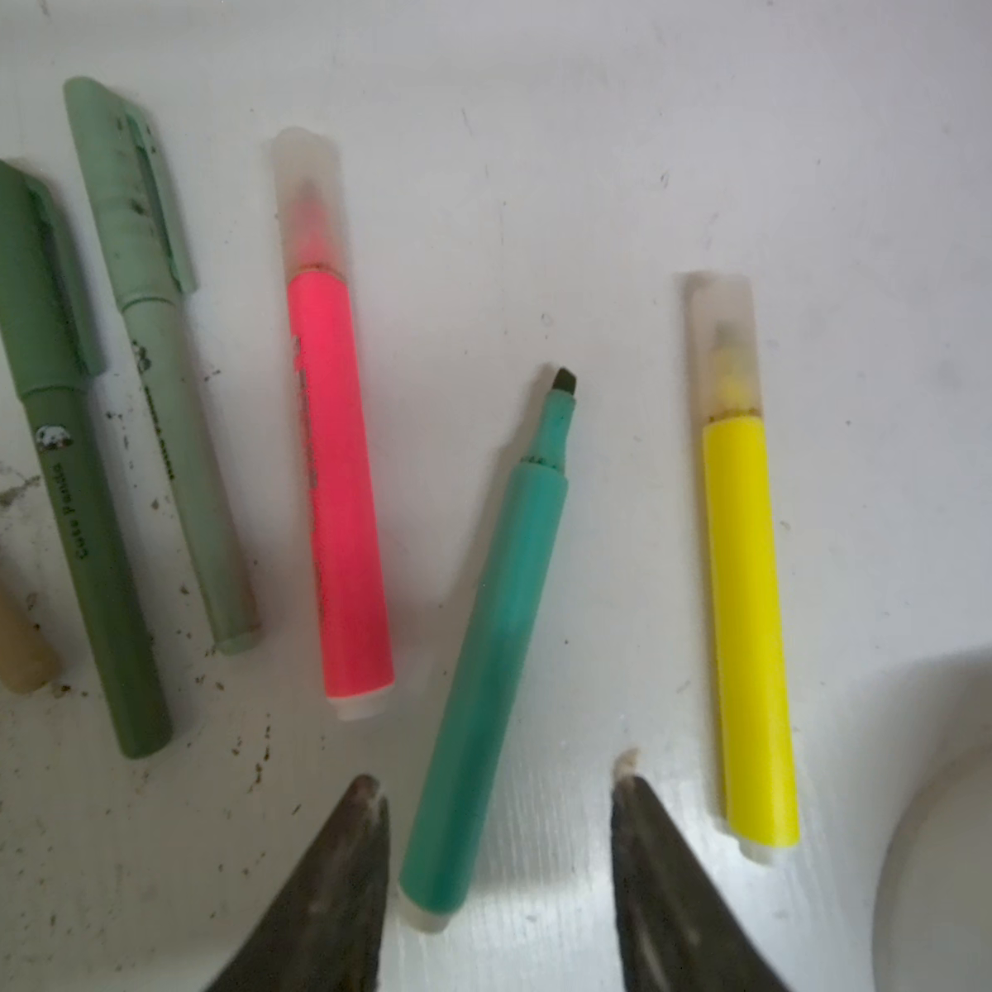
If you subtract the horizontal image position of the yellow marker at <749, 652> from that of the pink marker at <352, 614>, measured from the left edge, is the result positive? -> no
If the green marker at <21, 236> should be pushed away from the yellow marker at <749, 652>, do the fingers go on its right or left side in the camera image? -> right
